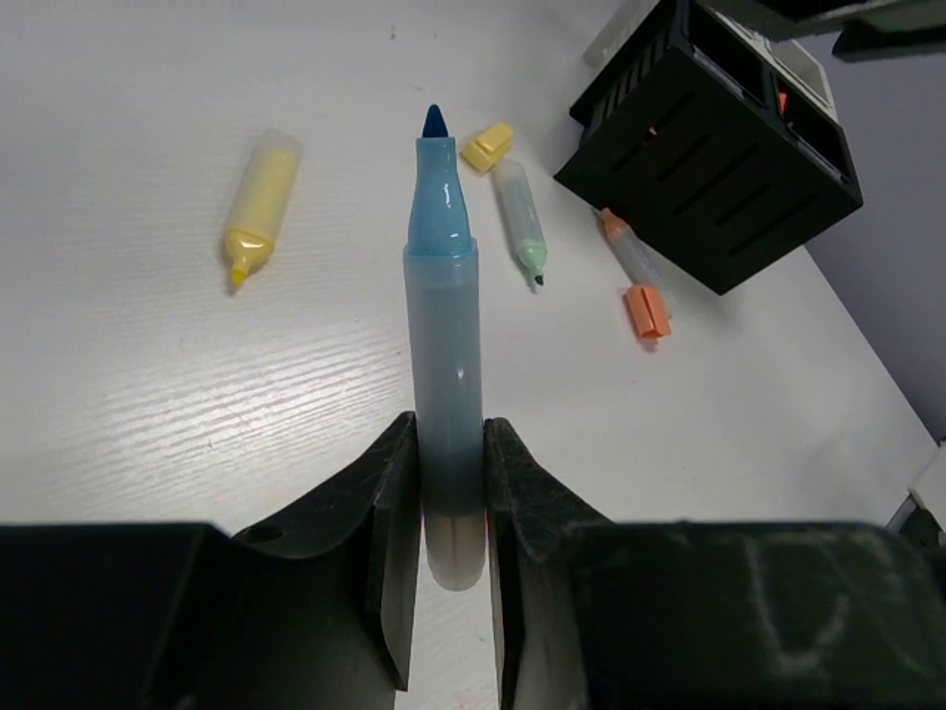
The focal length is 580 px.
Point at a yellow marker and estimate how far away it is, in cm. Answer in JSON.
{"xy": [257, 213], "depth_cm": 28.4}
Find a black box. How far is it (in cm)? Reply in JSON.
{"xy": [725, 178], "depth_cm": 42.1}
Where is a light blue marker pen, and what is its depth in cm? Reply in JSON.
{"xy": [441, 259], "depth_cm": 10.4}
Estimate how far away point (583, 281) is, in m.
0.414
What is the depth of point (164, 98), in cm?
29.8
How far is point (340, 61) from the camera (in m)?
0.385
